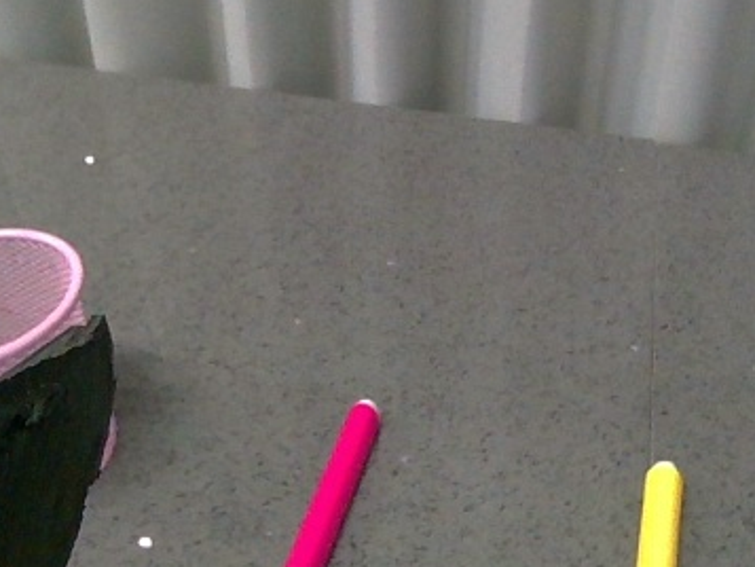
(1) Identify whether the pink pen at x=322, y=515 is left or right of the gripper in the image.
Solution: Left.
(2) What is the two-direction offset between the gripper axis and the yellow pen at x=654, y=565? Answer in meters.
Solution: Go 0.098 meters right and 0.231 meters down.
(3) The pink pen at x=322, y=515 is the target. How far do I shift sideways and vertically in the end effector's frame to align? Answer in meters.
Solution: It's 0.036 meters left and 0.231 meters down in the gripper's frame.
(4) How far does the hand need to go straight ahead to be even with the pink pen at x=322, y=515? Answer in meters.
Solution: Looks like 0.159 meters.
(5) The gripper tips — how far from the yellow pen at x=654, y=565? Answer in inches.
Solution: I estimate 11.2 inches.
